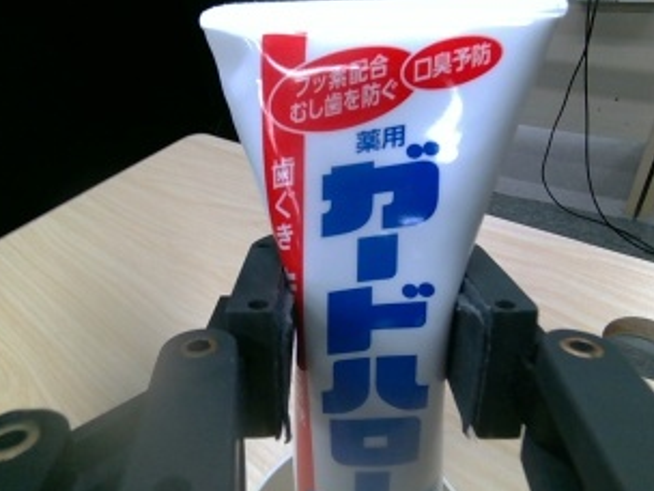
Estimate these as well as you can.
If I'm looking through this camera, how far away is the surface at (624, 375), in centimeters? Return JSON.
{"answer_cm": 6.3}

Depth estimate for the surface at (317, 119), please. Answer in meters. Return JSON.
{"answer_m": 0.070}

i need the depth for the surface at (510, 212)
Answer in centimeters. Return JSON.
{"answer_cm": 152.4}

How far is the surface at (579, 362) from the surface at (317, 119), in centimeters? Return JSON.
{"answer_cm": 5.1}

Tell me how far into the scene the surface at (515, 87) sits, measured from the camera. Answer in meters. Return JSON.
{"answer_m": 0.068}

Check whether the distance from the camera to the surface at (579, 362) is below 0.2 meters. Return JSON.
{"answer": true}

